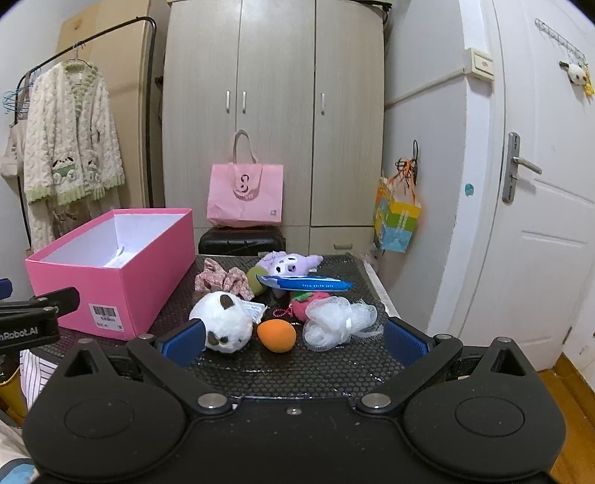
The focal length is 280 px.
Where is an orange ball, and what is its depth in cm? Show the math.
Position in the image: (275, 333)
Endpoints: (258, 336), (296, 336)
Apparent size = 296 - 258 = 38 px
True size ≈ 4.5 cm
Depth = focal length · true size / apparent size = 280 · 4.5 / 38 = 33.2 cm
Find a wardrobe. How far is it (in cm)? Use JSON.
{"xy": [294, 73], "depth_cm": 104.4}
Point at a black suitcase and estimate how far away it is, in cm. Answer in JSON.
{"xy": [222, 241], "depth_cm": 109.1}
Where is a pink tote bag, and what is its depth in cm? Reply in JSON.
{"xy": [244, 194], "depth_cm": 111.9}
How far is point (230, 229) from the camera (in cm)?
118.0
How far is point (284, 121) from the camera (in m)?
1.128
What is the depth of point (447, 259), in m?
0.750
